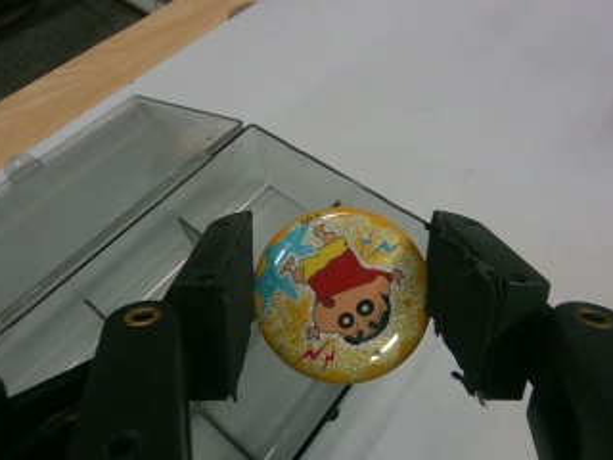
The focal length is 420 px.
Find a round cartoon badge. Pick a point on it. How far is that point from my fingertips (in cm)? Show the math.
Where the fingertips would meet: pixel (339, 237), depth ≈ 11.2 cm
Round cartoon badge: pixel (340, 275), depth ≈ 9.1 cm
Forward = object depth - fingertip depth = 9.1 - 11.2 = -2.1 cm
Right of the fingertips ≈ -0.2 cm
Down from the fingertips ≈ 0.8 cm
Total distance = √(forward² + right² + down²) = √((-2.1)² + (-0.2)² + 0.8²) = 2.3 cm
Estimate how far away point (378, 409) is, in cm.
18.7
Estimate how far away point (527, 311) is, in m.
0.068
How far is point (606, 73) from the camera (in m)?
0.311
